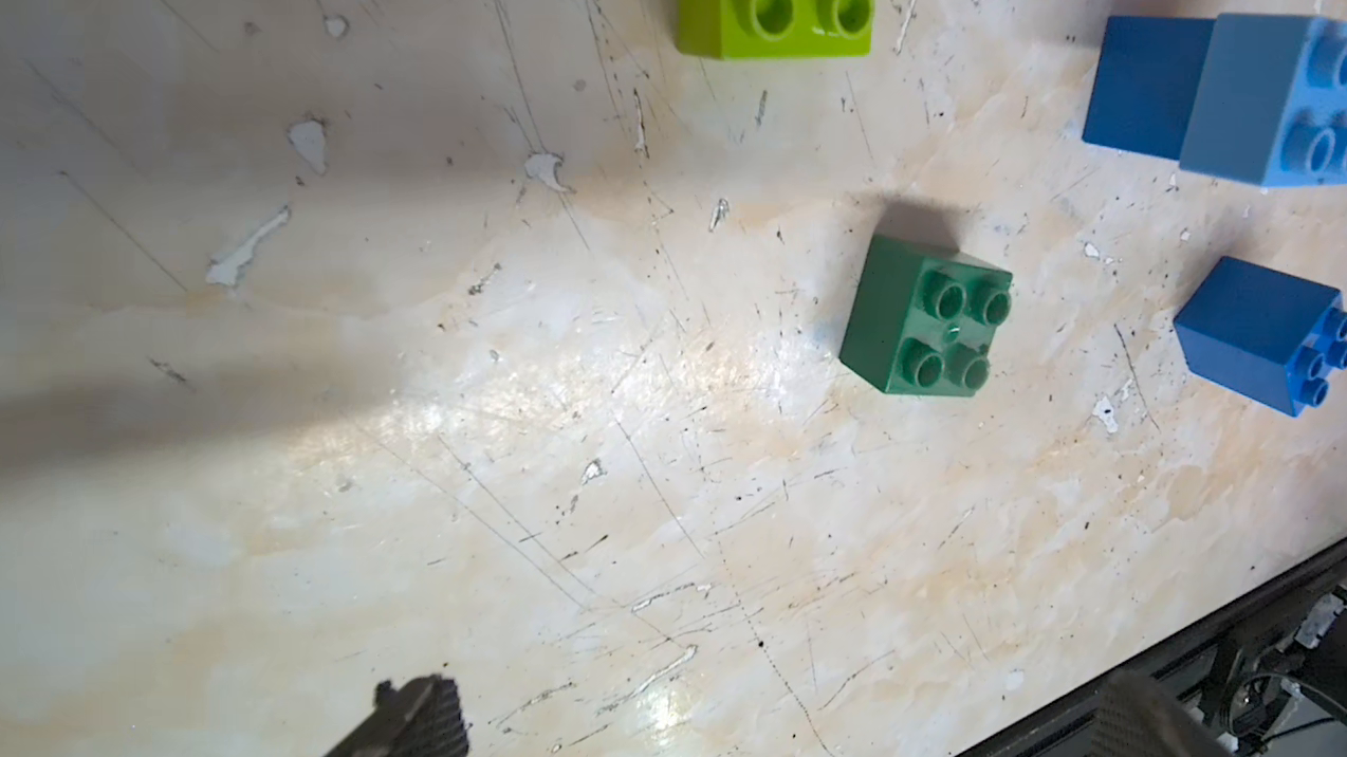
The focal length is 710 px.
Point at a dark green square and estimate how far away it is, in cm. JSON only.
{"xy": [926, 313], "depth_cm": 16.2}
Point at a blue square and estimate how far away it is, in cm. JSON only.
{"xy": [1262, 330], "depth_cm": 23.8}
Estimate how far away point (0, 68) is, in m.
0.091
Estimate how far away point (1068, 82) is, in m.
0.191
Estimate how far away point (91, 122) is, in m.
0.097
